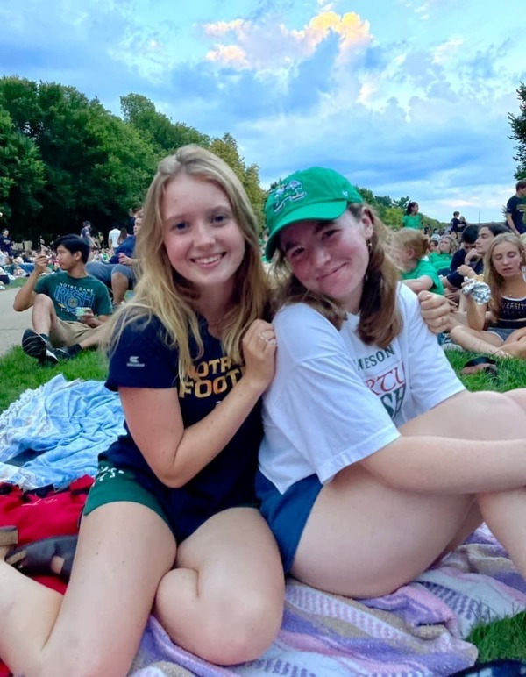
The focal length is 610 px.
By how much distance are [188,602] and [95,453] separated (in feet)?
6.07

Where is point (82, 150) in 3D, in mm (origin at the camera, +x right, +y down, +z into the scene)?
(-12350, -12891, 41562)

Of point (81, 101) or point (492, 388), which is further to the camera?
point (81, 101)

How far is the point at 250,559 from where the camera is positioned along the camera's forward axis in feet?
6.07

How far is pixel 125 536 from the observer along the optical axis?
1.87m

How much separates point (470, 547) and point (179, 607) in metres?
1.15

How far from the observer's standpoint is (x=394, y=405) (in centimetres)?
214

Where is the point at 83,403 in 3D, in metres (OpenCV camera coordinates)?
(-1.31, 0.48, 4.44)

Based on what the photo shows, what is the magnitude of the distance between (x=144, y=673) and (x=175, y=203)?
1.44m

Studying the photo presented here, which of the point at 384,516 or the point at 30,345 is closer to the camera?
the point at 384,516

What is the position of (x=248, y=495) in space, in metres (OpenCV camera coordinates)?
(-0.05, 0.57, 2.21)

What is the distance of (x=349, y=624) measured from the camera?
187 centimetres

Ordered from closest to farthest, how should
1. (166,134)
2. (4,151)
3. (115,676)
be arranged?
(115,676)
(4,151)
(166,134)

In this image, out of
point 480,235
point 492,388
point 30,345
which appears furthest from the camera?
point 480,235

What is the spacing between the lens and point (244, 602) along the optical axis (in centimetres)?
173

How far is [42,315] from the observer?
243 inches

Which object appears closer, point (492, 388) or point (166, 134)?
point (492, 388)

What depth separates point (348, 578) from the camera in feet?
6.13

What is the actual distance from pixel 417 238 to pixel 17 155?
114 ft

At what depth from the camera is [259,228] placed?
7.72 feet

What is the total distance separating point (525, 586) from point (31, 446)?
9.11 ft

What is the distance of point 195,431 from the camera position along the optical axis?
1967mm

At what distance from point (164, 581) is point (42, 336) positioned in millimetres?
4462
